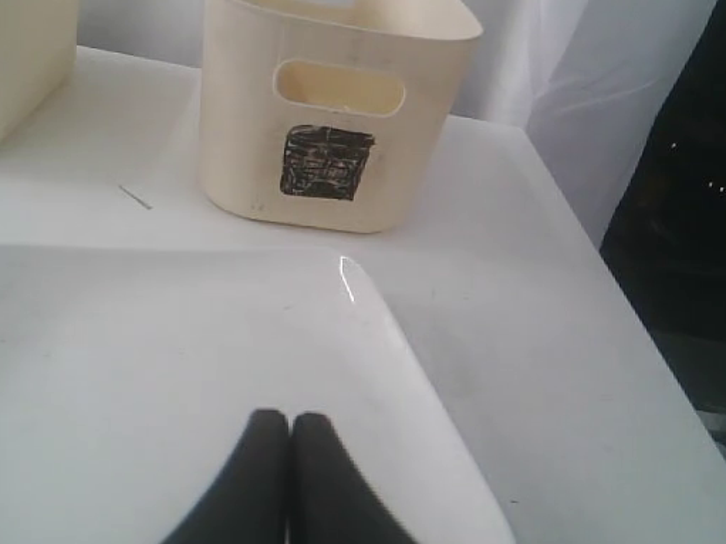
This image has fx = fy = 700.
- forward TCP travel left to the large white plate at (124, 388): 204 mm
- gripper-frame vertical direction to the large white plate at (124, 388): down
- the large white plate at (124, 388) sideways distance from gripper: 79 mm left
